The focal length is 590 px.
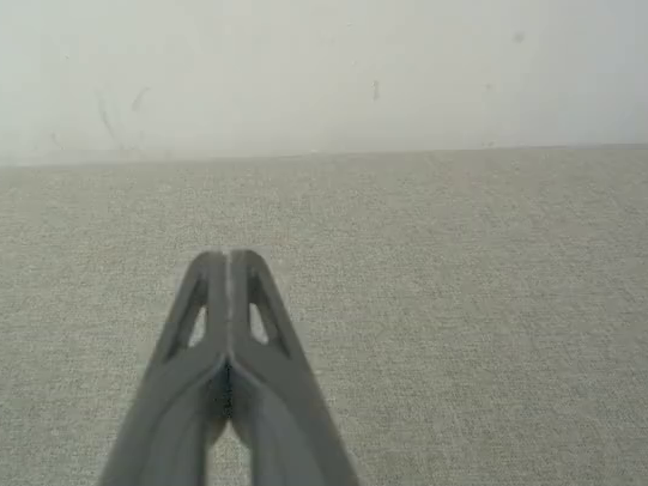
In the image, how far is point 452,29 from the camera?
0.537 metres

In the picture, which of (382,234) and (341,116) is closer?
(382,234)

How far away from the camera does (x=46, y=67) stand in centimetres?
51.9

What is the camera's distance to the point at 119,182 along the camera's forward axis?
41.0 centimetres

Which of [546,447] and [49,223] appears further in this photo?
[49,223]

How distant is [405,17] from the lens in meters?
0.524

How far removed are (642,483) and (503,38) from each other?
0.416 m

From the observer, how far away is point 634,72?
58.4 centimetres

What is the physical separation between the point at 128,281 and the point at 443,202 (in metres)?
0.199

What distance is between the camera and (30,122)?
1.816ft

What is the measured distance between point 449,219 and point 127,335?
0.198 metres

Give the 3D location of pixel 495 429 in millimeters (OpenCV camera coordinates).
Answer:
(66, 72, 250)

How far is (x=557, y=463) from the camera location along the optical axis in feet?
0.791

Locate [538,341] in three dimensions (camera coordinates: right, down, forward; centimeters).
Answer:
(9.5, 4.4, 28.8)

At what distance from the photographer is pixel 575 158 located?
450mm

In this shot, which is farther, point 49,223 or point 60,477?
point 49,223

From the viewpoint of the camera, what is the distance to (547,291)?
1.038ft

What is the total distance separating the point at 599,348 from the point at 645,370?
1.9 centimetres

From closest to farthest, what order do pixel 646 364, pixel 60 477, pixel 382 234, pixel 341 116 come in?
pixel 60 477
pixel 646 364
pixel 382 234
pixel 341 116

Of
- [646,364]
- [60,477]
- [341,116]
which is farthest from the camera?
[341,116]

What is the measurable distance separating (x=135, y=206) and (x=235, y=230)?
7.7 cm

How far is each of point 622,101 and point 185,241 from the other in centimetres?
47.0

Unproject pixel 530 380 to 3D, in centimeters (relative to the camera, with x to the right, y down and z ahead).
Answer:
(8.6, 5.7, 27.1)
